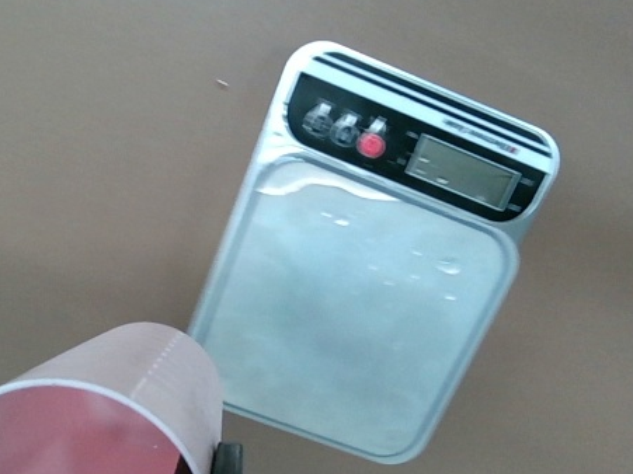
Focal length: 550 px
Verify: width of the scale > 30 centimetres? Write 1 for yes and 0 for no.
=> 0
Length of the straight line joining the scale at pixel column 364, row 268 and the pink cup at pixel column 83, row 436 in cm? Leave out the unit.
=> 15.5
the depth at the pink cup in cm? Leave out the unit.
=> 21.3
